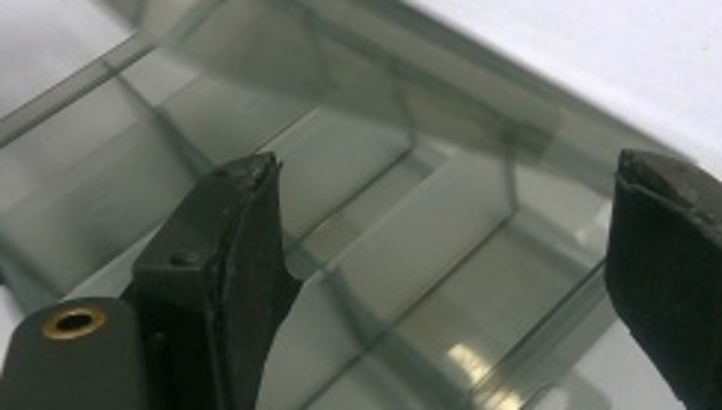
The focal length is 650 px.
the point at [649, 138] to the point at [197, 372] depth separation:
133mm
camera-nearest of the point at [720, 227] and the point at [72, 158]:
the point at [720, 227]
nearer of the point at [464, 179] and the point at [248, 301]:
the point at [248, 301]
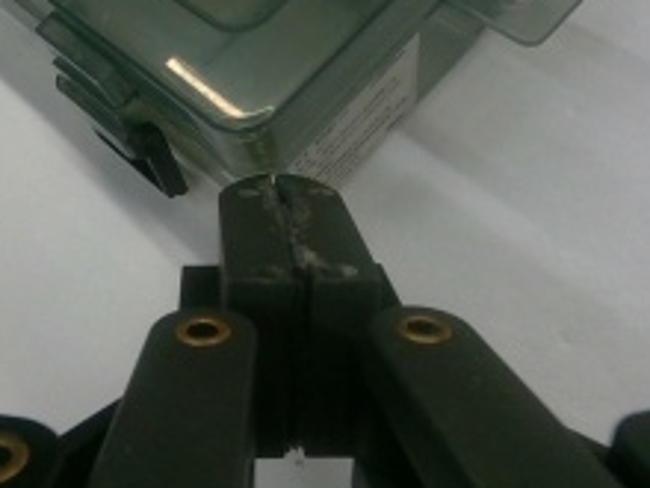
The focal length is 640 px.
the point at [358, 99] to the point at [285, 427] depth separation:
33mm
camera-nearest of the point at [367, 424] and the point at [562, 161]:
the point at [367, 424]
nearer of the point at [429, 424] and the point at [589, 128]:
the point at [429, 424]
